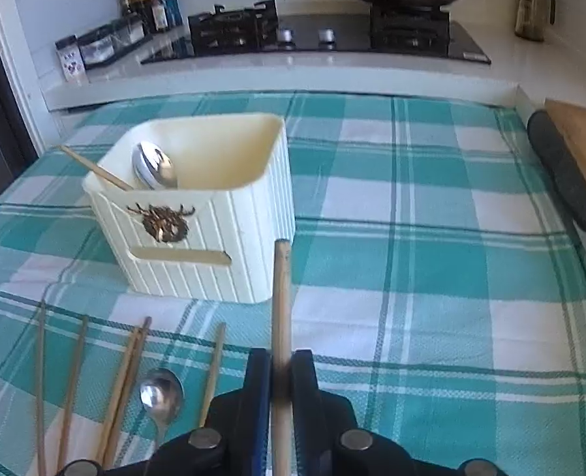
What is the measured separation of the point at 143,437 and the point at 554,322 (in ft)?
1.175

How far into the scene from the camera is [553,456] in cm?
21.5

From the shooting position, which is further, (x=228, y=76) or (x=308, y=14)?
(x=308, y=14)

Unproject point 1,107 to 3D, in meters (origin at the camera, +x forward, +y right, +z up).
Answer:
(0.763, -0.716, 0.333)

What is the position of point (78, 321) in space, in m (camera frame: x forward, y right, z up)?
(0.350, -0.211, -0.081)

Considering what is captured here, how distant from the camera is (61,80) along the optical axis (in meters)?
0.835

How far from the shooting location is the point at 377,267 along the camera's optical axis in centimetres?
37.4

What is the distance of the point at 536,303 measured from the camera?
1.043 ft

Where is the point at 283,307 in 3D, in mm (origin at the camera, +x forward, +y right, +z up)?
(129, -3, -22)

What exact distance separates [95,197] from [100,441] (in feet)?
0.634

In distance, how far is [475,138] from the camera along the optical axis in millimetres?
546

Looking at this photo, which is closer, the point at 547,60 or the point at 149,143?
the point at 149,143

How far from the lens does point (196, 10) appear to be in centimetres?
114.3

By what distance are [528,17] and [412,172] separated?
79.6cm

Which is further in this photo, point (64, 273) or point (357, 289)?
point (64, 273)

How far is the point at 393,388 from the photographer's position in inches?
10.97

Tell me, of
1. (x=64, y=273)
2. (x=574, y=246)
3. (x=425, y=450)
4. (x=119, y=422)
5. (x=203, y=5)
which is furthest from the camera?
(x=203, y=5)

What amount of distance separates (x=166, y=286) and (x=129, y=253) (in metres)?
0.047

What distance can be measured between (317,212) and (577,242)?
0.295m

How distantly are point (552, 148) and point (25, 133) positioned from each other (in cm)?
106.4

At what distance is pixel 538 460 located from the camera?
0.216 meters

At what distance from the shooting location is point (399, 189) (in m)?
0.465

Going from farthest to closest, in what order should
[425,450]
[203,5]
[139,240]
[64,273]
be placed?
[203,5]
[64,273]
[139,240]
[425,450]
